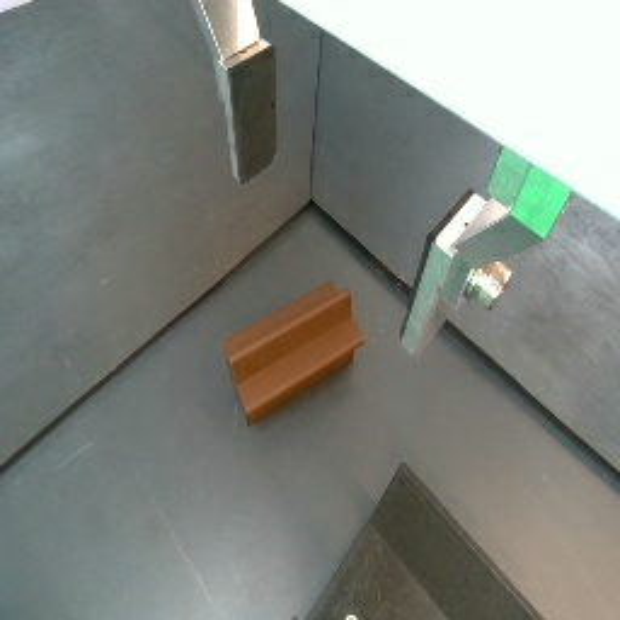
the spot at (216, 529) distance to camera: 10.4 inches
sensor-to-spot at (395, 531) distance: 9.9 inches
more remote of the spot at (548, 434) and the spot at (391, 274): the spot at (391, 274)
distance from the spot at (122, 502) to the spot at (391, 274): 10.7 inches
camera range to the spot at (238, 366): 10.7 inches
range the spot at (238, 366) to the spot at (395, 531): 5.4 inches
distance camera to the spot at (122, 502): 10.7 inches
